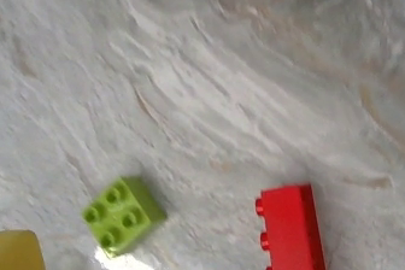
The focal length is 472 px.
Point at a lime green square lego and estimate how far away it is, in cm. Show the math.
Pixel: (124, 212)
Edges: (103, 192), (143, 237)
Size in pixels = √((143 − 103)² + (237 − 192)²) = 60 px
True size ≈ 3.2 cm
Depth = focal length × true size / size in pixels = 472 × 3.2 / 60 = 25.2 cm
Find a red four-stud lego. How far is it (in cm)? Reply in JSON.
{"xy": [293, 257], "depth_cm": 21.3}
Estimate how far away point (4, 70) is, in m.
0.316
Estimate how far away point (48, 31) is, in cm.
31.2
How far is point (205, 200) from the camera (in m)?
0.261
